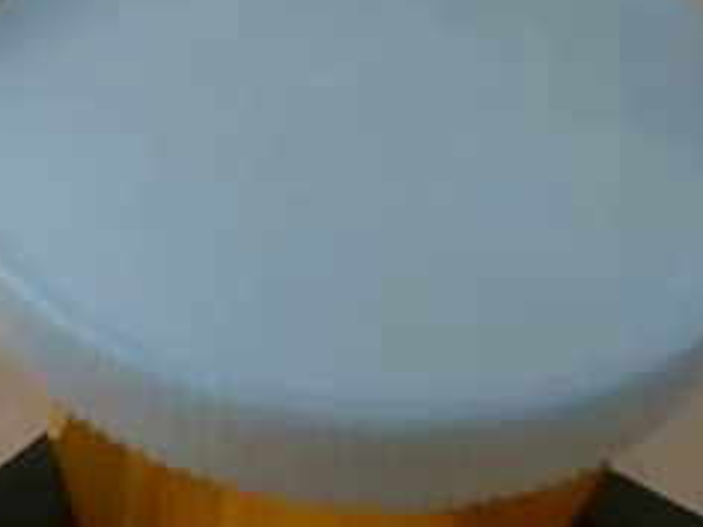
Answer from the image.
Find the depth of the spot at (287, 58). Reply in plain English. Seen from the camera, the spot at (287, 58) lies at a depth of 5.3 cm.
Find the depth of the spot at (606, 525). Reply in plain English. Seen from the camera, the spot at (606, 525) lies at a depth of 8.0 cm.
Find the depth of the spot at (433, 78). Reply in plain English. Seen from the camera, the spot at (433, 78) lies at a depth of 5.4 cm.
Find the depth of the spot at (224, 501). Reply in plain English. Seen from the camera, the spot at (224, 501) lies at a depth of 4.9 cm.
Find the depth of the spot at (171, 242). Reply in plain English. Seen from the camera, the spot at (171, 242) lies at a depth of 4.4 cm.
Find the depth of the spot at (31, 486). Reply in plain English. Seen from the camera, the spot at (31, 486) lies at a depth of 8.2 cm.
